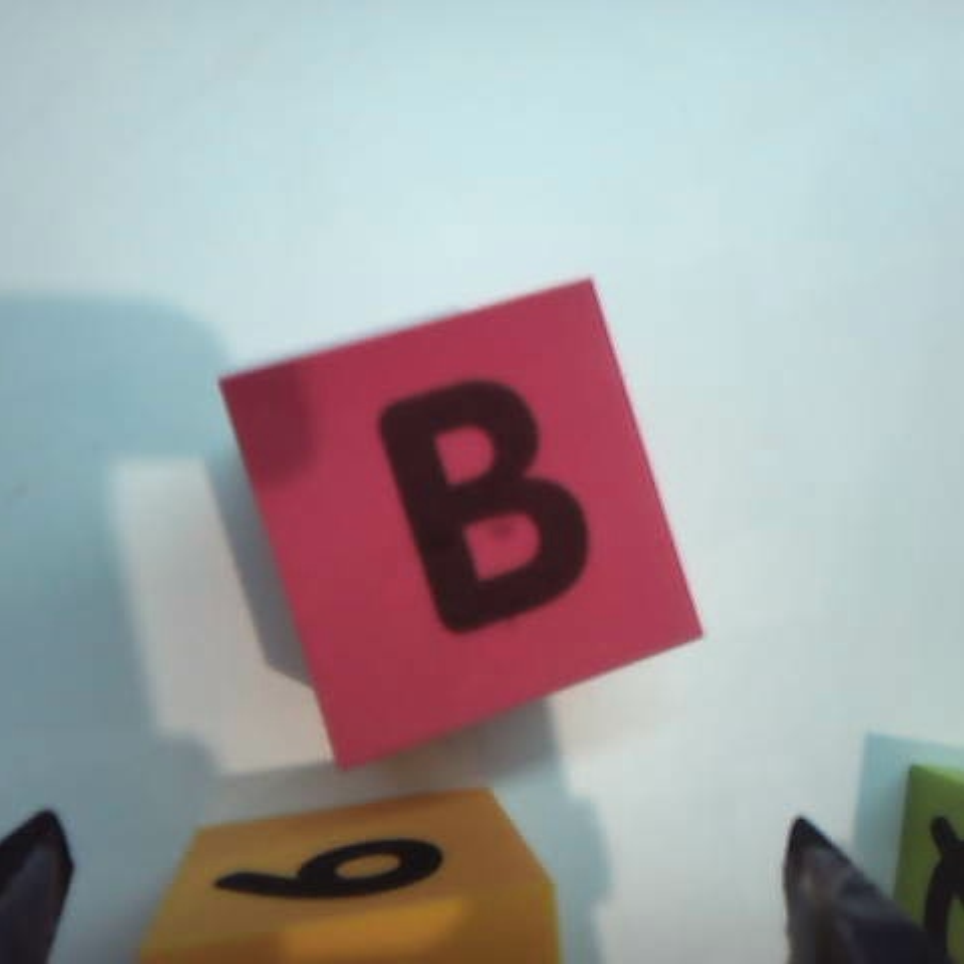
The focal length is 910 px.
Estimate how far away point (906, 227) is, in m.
0.19
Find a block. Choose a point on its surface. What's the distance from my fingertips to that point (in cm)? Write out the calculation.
Where the fingertips would meet: pixel (422, 849), depth ≈ 9.5 cm
Block: pixel (424, 878), depth ≈ 12.2 cm
Forward = object depth - fingertip depth = 12.2 - 9.5 = 2.7 cm
Right of the fingertips ≈ -0.2 cm
Down from the fingertips ≈ 1.5 cm
Total distance = sqrt(forward^2 + right^2 + down^2) = sqrt(2.7^2 + (-0.2)^2 + 1.5^2) = 3.1 cm
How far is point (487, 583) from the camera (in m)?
0.12
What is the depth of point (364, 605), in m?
0.11
